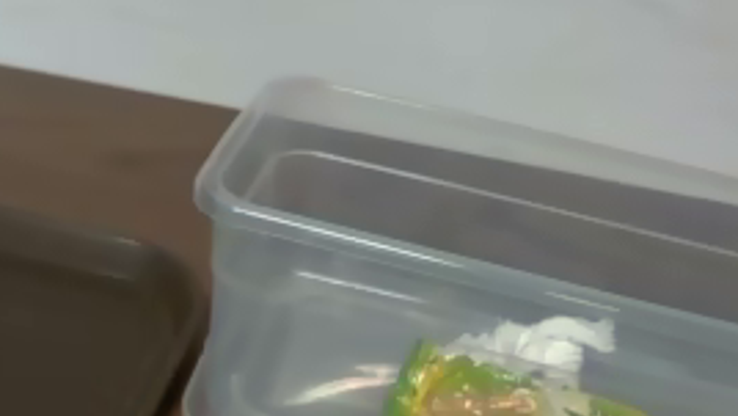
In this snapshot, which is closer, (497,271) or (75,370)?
(497,271)

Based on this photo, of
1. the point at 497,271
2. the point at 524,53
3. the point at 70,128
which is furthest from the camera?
the point at 524,53

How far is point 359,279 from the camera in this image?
29.3 centimetres

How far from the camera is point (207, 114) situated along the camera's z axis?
23.56 inches

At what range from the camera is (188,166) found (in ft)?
1.720

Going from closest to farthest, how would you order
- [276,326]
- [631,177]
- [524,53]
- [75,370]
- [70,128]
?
[276,326] → [75,370] → [631,177] → [70,128] → [524,53]

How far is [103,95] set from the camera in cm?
59.3

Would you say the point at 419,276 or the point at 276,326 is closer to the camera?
the point at 419,276

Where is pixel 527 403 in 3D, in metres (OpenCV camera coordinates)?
(0.056, 0.069, 0.315)

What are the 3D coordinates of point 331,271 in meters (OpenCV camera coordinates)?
(-0.012, 0.021, 0.293)

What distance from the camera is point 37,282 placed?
1.301ft

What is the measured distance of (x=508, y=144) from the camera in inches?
15.11

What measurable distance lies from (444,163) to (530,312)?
0.368 ft

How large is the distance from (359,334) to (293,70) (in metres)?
0.332

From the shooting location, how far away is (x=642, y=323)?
28.2cm

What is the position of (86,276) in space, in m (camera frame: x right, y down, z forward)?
(-0.130, 0.032, 0.408)

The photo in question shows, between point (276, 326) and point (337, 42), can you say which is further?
point (337, 42)

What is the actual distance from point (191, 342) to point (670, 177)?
0.217m

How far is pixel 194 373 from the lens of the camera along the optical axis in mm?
340

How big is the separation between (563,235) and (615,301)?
117mm

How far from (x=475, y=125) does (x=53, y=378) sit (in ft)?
0.659

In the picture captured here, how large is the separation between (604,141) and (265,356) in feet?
1.202

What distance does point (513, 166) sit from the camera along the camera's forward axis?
0.385 m
